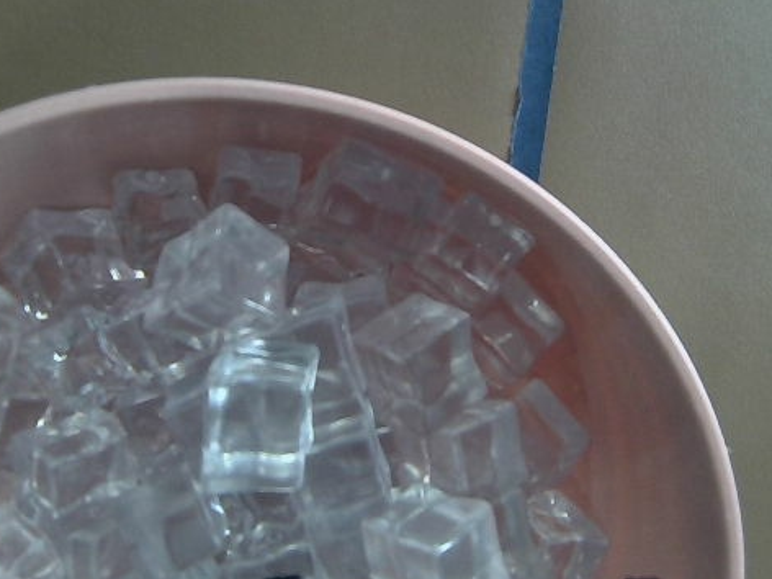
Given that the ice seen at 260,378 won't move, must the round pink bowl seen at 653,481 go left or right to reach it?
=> Left
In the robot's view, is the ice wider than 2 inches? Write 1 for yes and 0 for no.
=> 0
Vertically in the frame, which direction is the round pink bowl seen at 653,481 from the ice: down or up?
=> Down
